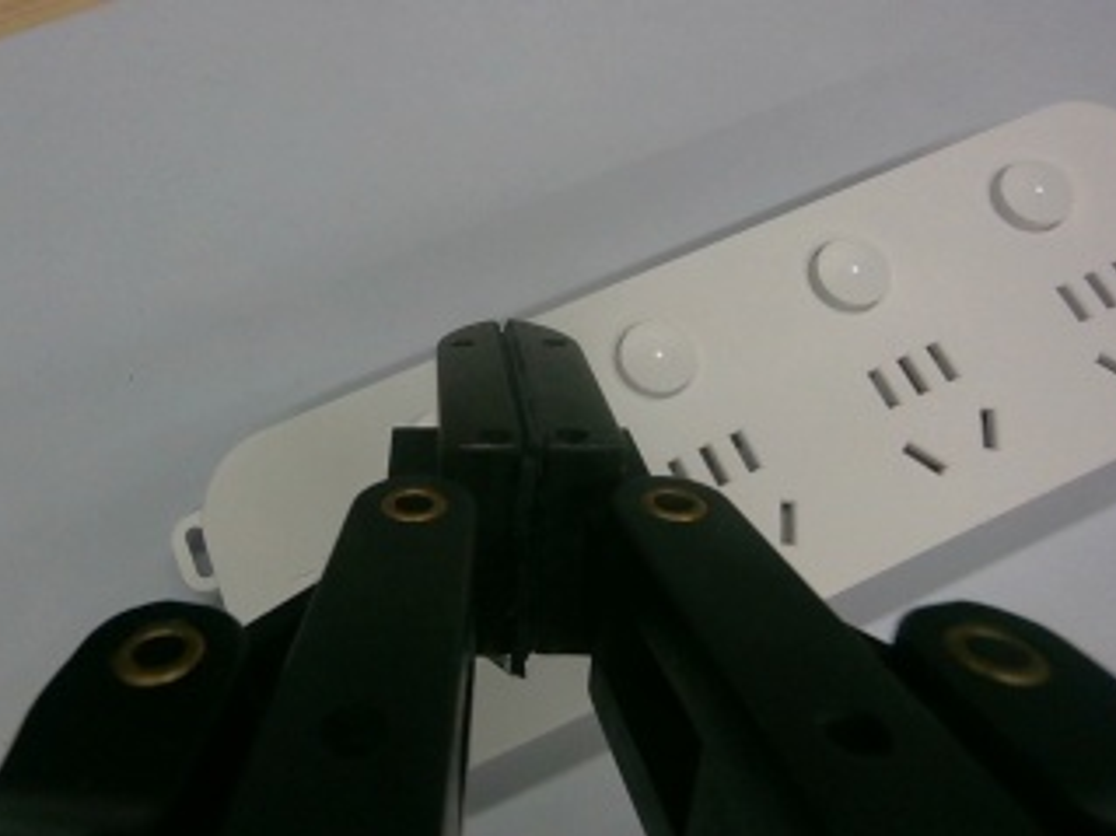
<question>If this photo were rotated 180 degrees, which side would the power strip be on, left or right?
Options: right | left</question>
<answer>left</answer>
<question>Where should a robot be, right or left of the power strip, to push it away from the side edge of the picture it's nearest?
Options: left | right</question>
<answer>right</answer>
